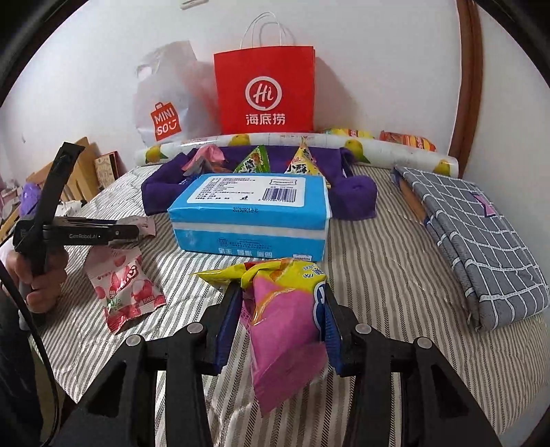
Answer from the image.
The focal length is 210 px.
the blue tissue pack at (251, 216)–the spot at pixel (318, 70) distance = 501 millimeters
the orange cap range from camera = not in this picture
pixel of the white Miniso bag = (165, 103)
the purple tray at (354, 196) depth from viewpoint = 255 millimeters
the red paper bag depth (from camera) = 403 millimeters
